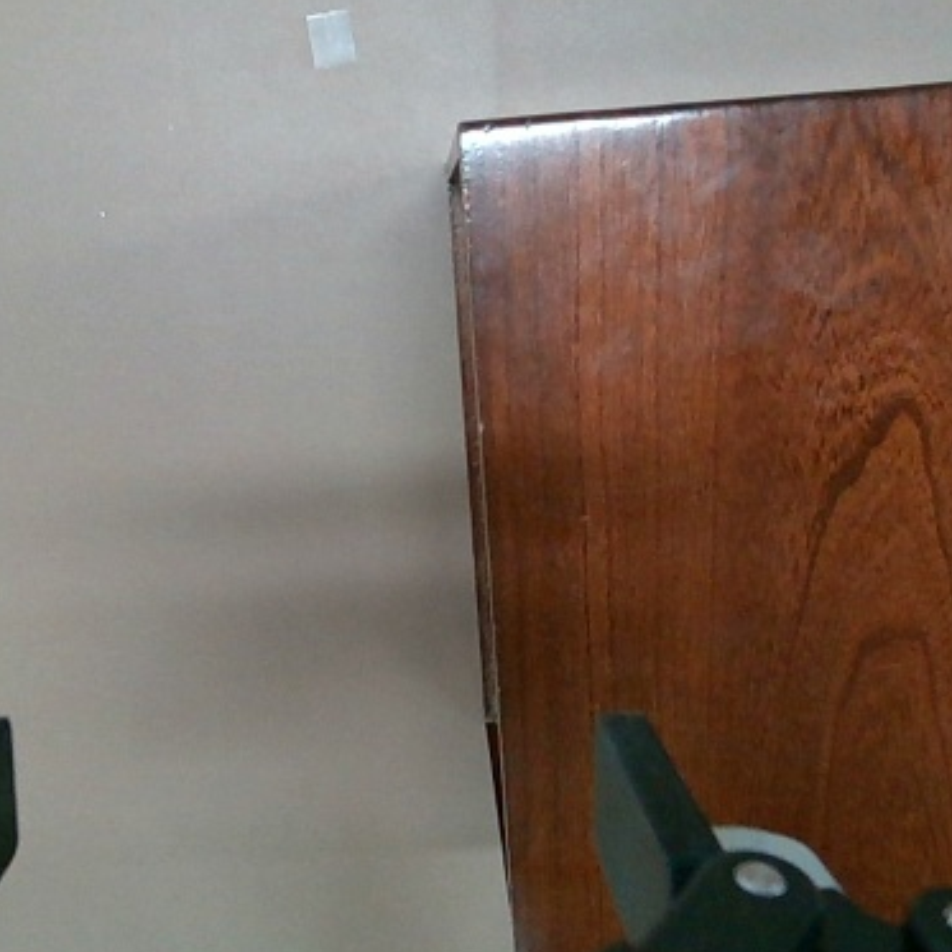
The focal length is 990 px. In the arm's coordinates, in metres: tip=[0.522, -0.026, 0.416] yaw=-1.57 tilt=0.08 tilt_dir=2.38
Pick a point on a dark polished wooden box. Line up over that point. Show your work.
Dark polished wooden box: at (815, 361)
Spot straight below the gripper: (392, 364)
Offset right in the image ≈ 0.164 m
Offset up in the image ≈ 0.029 m
Image right, in the arm's axes = (cos(yaw), sin(yaw)) = (cos(-1.57), sin(-1.57)) = (0.001, -1.000)
Image up, in the arm's axes = (-sin(yaw), cos(yaw)) = (1.000, 0.001)
Move = offset right × image right + offset up × image up = 0.164 × (0.001, -1.000) + 0.029 × (1.000, 0.001) = (0.029, -0.164) m
Target = tip + move = (0.522, -0.026) + (0.029, -0.164) = (0.551, -0.190) m
Distance to move = √(0.029² + (-0.164)²) = 0.167 m
Lined up before moving (within 0.02 m)? 0.167 ≥ 0.02, so no
